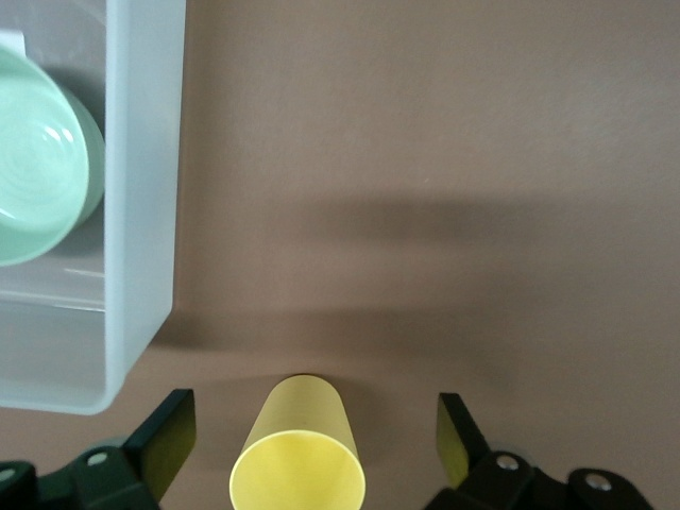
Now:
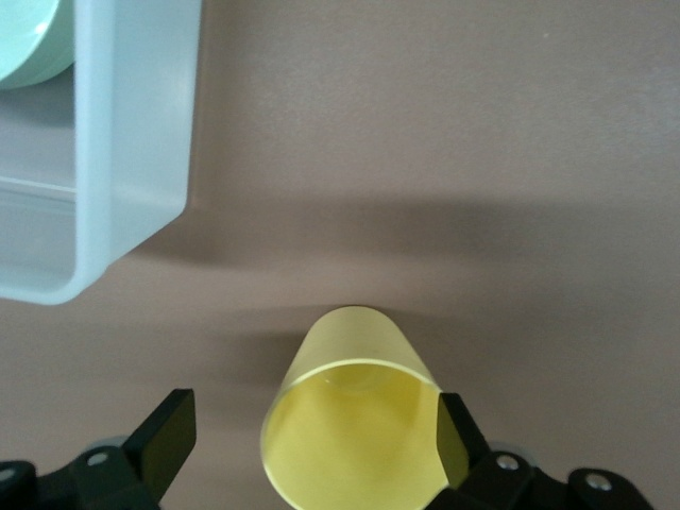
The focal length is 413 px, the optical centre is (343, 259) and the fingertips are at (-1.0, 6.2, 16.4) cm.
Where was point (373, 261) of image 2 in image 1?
[315, 341]
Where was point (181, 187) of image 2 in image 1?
[168, 296]
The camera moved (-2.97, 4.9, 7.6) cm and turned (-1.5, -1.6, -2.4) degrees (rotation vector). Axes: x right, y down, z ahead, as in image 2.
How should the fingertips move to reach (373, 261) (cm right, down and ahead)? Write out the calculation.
In image 1: (315, 341)
Lens distortion: small
Corrected for the turn = (315, 341) rotated by (1.5, 1.6, 2.4) degrees = (324, 329)
Disparity in y = 329 - 261 = 68 px
Pixels from centre = 329 - 259 = 70 px
Depth = (focal length · move down - pixels from centre · move ahead) / disparity = (413 · 4.9 - 70 · 7.6) / 68 = (2023.7 - 532) / 68 = 1491.7 / 68 = 21.9 cm
Right of the camera = (x - centre x) · depth / focal length = (373 - 343) · 21.9 / 413 = 1.6 cm
Down from the camera = (y - centre y) · depth / focal length = (261 - 259) · 21.9 / 413 = 0.1 cm
From the fingertips = (right, down, depth) - fingertips = (1.6, 0.1, 21.9) - (-1.0, 6.2, 16.4) = (2.6, -6.1, 5.5) cm
If I closed now, would that point be between the fingertips? no
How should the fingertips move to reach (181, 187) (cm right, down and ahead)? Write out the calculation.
In image 1: (168, 296)
Lens distortion: small
Corrected for the turn = (168, 296) rotated by (1.5, 1.6, 2.4) degrees = (181, 278)
Disparity in y = 278 - 187 = 91 px
Pixels from centre = 278 - 259 = 19 px
Depth = (focal length · move down - pixels from centre · move ahead) / disparity = (413 · 4.9 - 19 · 7.6) / 91 = (2023.7 - 144.4) / 91 = 1879.3 / 91 = 20.7 cm
Right of the camera = (x - centre x) · depth / focal length = (181 - 343) · 20.7 / 413 = -8.1 cm
Down from the camera = (y - centre y) · depth / focal length = (187 - 259) · 20.7 / 413 = -3.6 cm
From the fingertips = (right, down, depth) - fingertips = (-8.1, -3.6, 20.7) - (-1.0, 6.2, 16.4) = (-7.1, -9.8, 4.3) cm
If I closed now, would that point be between the fingertips? no
